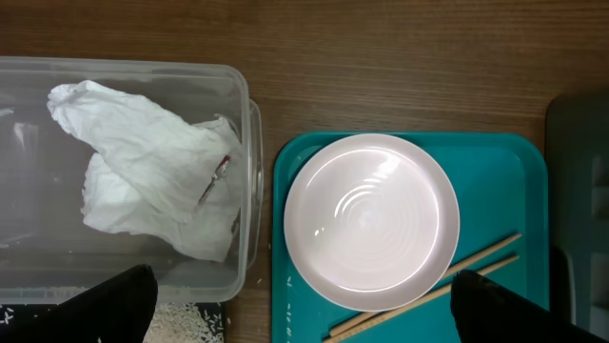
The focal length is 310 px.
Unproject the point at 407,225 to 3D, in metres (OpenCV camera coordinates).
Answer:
(0.113, 0.058, 0.342)

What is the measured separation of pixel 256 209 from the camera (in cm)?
33.9

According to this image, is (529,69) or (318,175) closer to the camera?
(318,175)

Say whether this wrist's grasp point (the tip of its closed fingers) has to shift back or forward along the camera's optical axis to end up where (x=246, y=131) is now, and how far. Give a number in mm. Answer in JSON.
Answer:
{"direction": "forward", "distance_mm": 144}

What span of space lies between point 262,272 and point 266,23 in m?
0.279

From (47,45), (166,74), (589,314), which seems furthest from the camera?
(47,45)

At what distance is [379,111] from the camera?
0.351 metres

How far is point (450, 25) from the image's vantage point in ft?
1.172

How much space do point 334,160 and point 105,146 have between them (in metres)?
0.224

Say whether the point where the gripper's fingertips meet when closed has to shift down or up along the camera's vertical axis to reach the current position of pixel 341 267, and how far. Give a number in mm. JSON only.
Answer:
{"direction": "down", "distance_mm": 70}

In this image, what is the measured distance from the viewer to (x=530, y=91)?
36.0 cm

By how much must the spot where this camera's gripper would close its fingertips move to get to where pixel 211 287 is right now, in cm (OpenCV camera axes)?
(-7.3, 5.7, 14.8)

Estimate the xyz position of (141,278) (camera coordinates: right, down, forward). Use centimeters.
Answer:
(-4.7, 3.0, 8.7)

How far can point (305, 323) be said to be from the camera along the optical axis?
0.340m

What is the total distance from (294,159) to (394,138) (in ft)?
0.360

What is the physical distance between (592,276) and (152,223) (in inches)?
17.29

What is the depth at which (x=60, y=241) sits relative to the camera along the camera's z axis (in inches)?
13.02

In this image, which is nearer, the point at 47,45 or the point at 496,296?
the point at 496,296

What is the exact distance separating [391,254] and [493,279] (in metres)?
0.123

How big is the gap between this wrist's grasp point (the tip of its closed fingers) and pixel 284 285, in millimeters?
260

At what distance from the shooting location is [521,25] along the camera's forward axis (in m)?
0.361

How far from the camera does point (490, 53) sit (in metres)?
0.359

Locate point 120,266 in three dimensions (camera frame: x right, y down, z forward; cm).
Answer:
(-19.9, 10.0, 32.9)

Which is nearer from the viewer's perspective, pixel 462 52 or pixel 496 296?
pixel 496 296

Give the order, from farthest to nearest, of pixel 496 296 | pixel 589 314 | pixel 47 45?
1. pixel 47 45
2. pixel 589 314
3. pixel 496 296

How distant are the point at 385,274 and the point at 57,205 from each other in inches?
14.39

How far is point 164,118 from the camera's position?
288 millimetres
